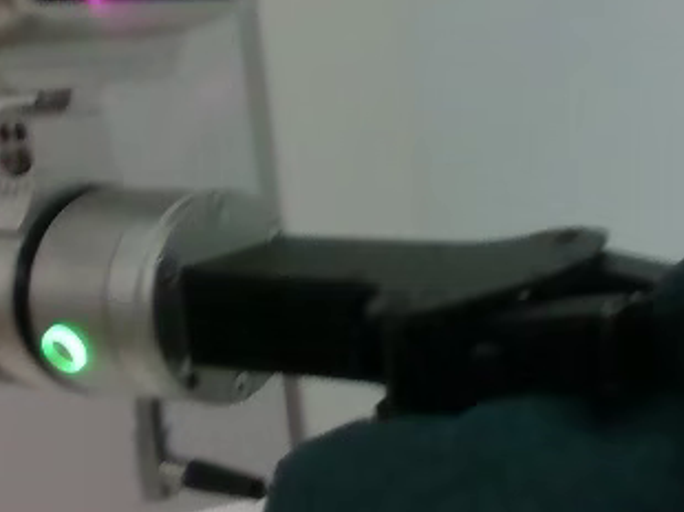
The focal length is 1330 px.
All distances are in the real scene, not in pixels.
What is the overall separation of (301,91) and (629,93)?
496 mm

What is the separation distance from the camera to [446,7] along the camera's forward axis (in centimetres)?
88.3

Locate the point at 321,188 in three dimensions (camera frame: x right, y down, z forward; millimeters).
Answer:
(-18, -59, 1170)

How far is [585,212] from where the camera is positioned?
77.6 cm

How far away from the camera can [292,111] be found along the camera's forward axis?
1196mm

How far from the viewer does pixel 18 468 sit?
134.8cm

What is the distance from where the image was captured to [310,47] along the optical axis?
1127 millimetres

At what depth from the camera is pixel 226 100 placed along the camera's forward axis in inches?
51.28

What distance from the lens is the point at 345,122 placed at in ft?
3.57

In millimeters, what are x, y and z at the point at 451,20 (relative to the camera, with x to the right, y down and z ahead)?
(72, -156, 880)

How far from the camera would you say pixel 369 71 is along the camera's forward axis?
1.02m

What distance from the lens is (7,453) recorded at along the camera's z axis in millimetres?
1343

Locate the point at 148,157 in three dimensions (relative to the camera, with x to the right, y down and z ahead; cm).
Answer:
(-18.3, -9.4, 130.3)
